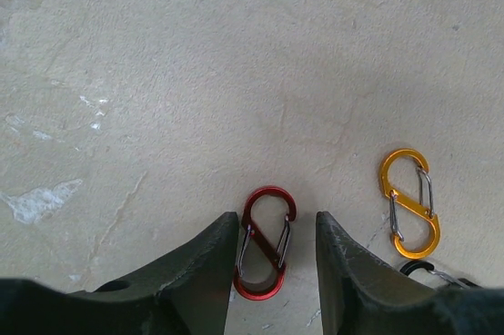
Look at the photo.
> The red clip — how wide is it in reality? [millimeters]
19
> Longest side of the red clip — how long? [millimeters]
52
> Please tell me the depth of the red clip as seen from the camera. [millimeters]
158
